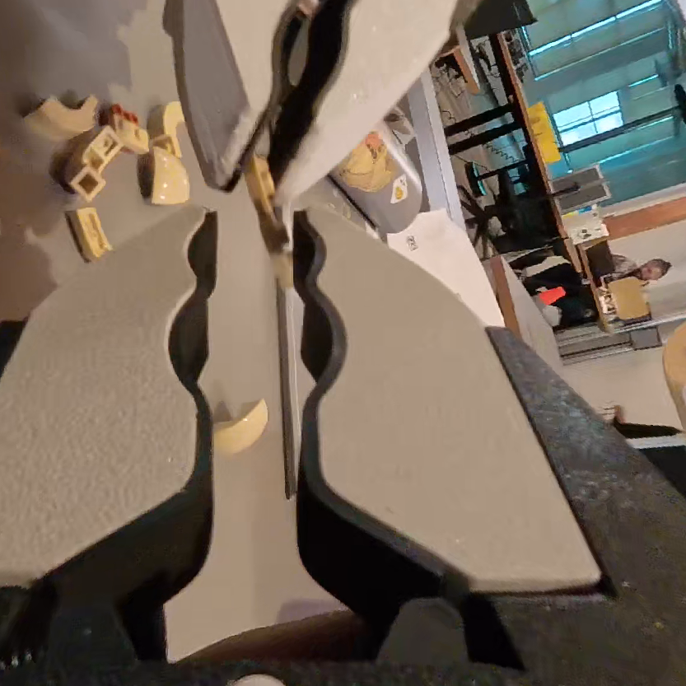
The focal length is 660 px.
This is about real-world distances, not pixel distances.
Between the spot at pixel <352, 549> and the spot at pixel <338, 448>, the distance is 0.011 meters.
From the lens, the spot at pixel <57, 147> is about 0.180 meters away.
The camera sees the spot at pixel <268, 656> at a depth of 0.139 meters.
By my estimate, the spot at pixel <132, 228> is 0.204 meters from the camera.
